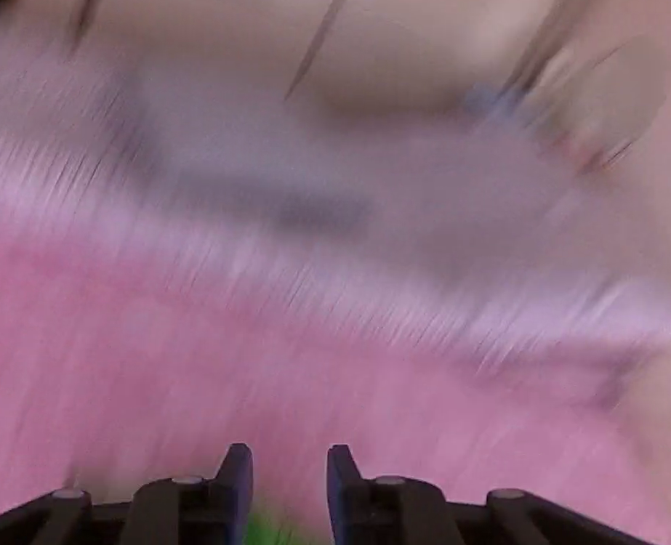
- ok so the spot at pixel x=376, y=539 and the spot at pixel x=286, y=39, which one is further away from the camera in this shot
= spot at pixel x=286, y=39
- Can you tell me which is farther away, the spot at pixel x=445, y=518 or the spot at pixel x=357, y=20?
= spot at pixel x=357, y=20
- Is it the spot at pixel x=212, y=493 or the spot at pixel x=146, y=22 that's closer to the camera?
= spot at pixel x=212, y=493
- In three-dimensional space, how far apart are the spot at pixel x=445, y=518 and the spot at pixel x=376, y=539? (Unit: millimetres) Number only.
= 23
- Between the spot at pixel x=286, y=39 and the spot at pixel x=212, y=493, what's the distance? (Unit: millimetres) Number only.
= 1287
